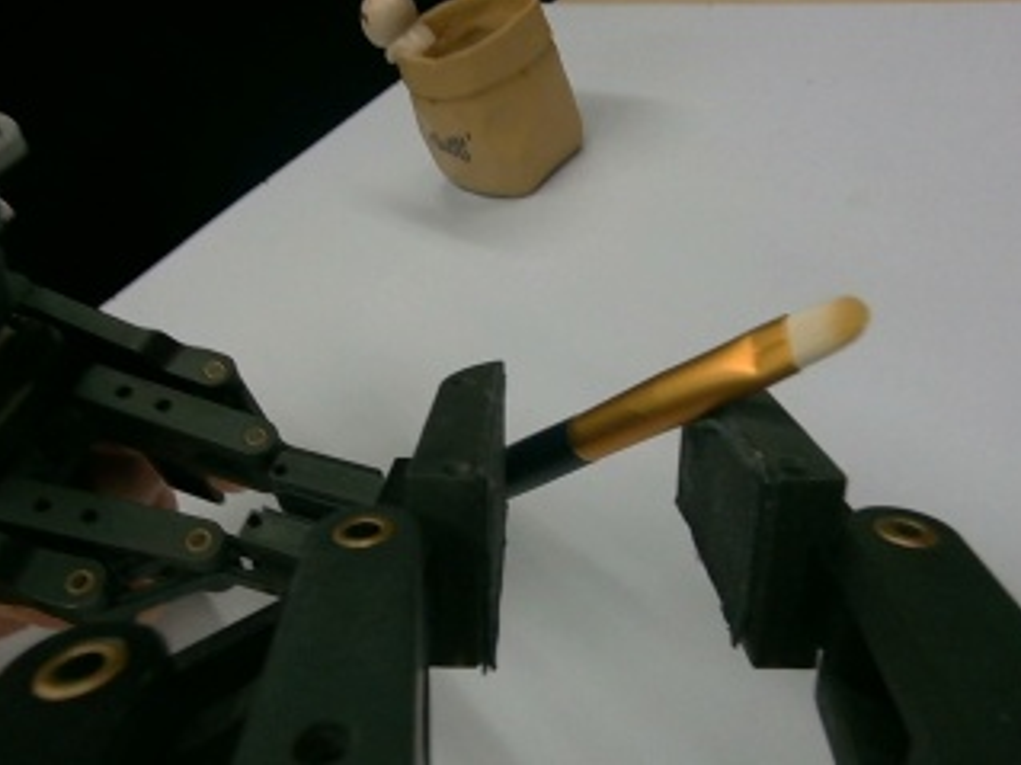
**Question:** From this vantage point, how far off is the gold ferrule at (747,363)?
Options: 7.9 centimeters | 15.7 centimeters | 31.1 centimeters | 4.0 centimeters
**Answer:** 7.9 centimeters

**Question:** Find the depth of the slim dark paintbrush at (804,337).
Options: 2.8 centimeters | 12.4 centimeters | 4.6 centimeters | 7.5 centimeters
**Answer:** 7.5 centimeters

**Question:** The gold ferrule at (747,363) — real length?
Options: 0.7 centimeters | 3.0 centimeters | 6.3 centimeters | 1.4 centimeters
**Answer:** 3.0 centimeters

